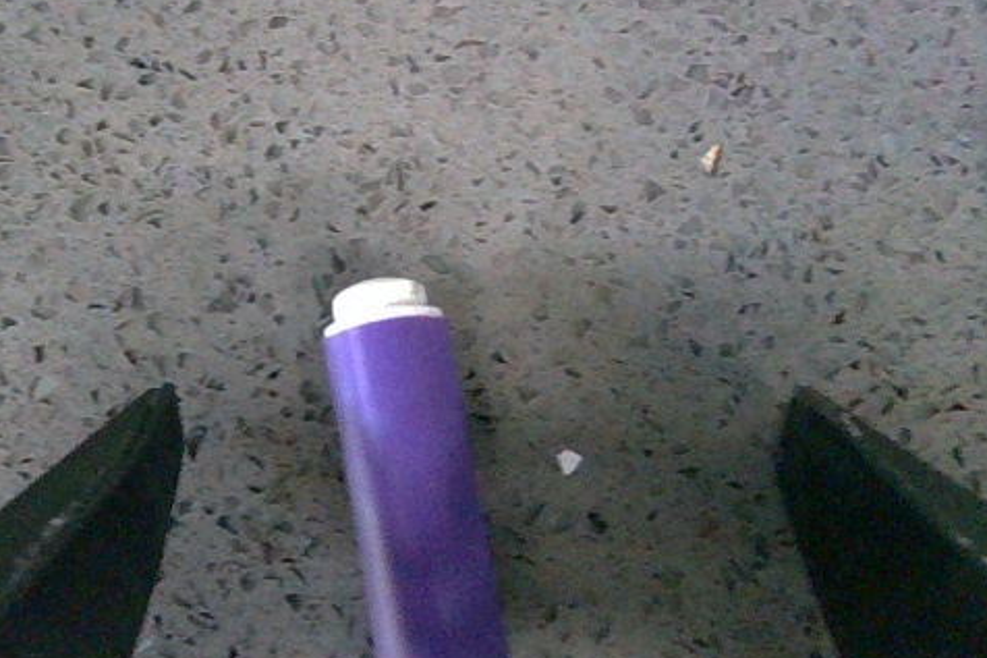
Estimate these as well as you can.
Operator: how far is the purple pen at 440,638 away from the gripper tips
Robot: 2.4 cm, roughly.
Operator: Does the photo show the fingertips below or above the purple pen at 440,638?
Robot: The fingertips appear above the purple pen at 440,638 in the photo.
